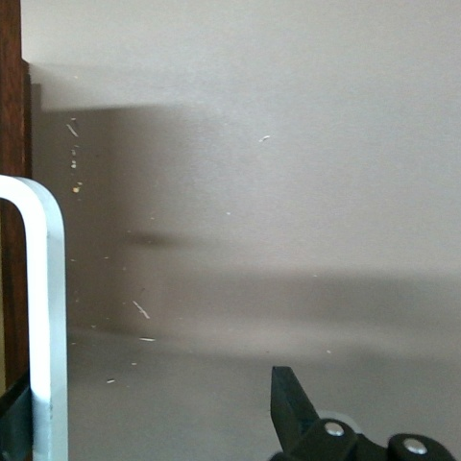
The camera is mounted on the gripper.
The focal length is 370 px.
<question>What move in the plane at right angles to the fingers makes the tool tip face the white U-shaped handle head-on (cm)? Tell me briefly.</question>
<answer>Jog 3.9 cm to the left and 7.5 cm up.</answer>
